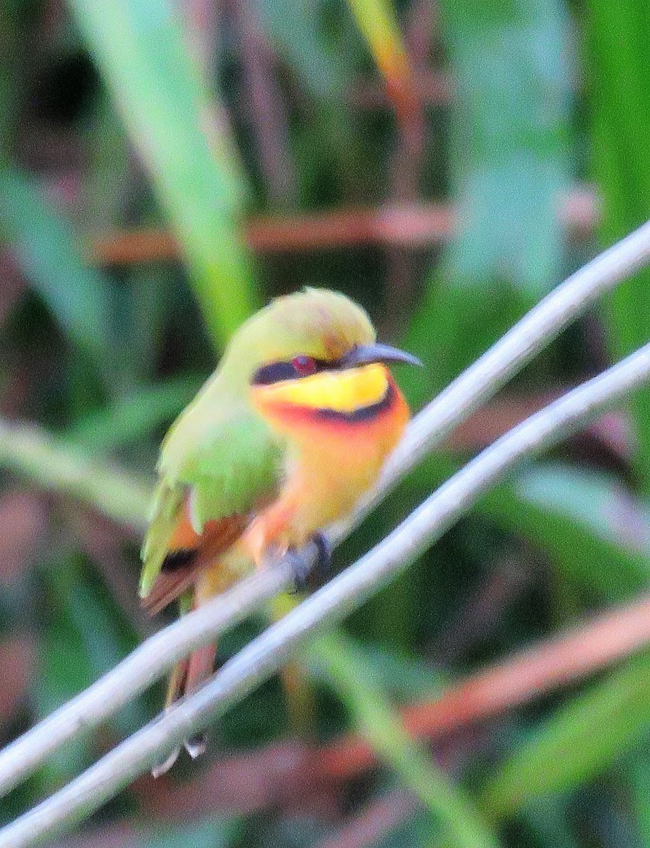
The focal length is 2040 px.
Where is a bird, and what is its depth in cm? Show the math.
Location: (268, 454)
Endpoints: (157, 770), (357, 305)
Size in pixels = √((357 − 157)² + (770 − 305)²) = 506 px
Physical size ≈ 10.8 cm
Distance = focal length × physical size / size in pixels = 2040 × 10.8 / 506 = 43.5 cm
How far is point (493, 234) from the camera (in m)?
0.55
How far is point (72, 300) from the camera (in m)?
0.61
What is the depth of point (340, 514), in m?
0.43
